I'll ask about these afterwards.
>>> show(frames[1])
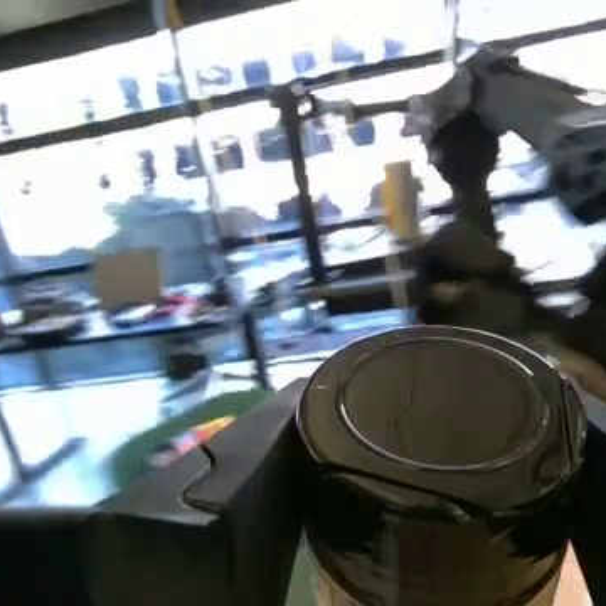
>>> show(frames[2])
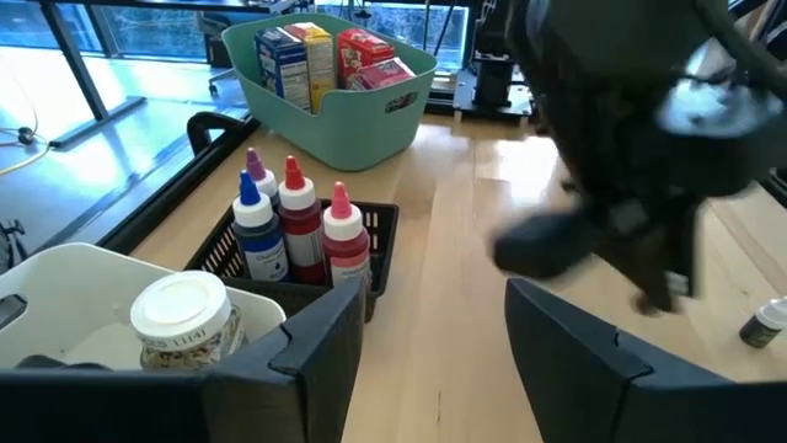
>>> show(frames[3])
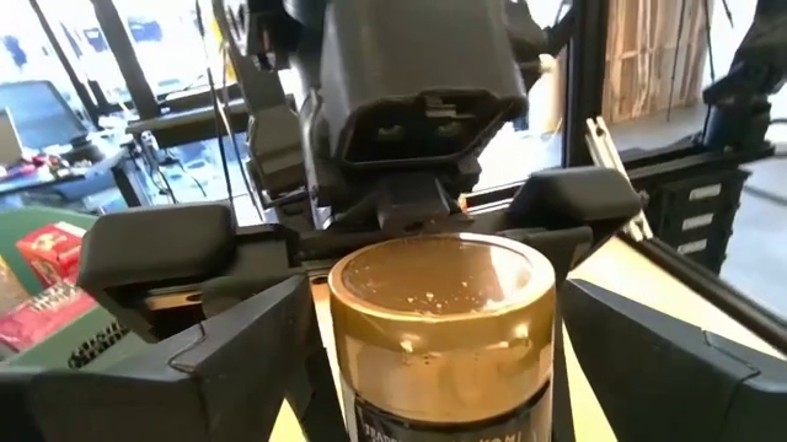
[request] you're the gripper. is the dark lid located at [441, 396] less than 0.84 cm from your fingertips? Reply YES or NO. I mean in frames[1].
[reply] NO
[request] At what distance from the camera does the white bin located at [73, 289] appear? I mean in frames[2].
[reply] 28.8 cm
